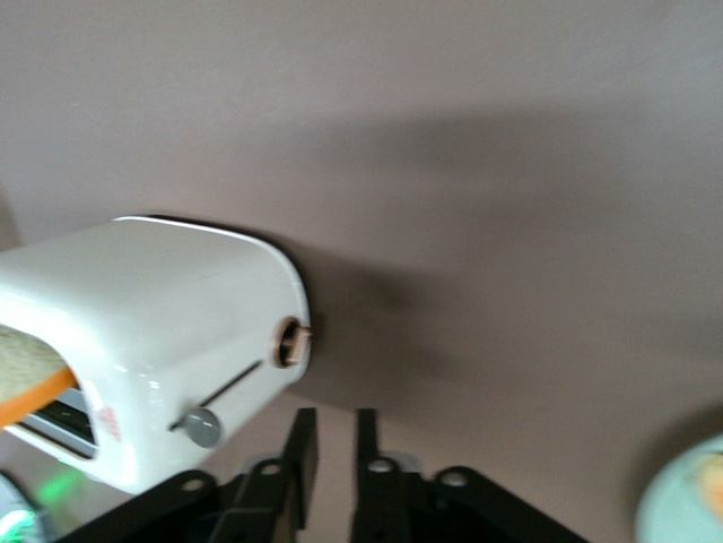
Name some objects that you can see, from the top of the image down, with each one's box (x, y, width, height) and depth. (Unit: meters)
- white toaster: [0, 216, 310, 277]; 0.242 m
- bread slice: [0, 325, 77, 104]; 0.248 m
- light blue plate: [636, 437, 87, 106]; 0.263 m

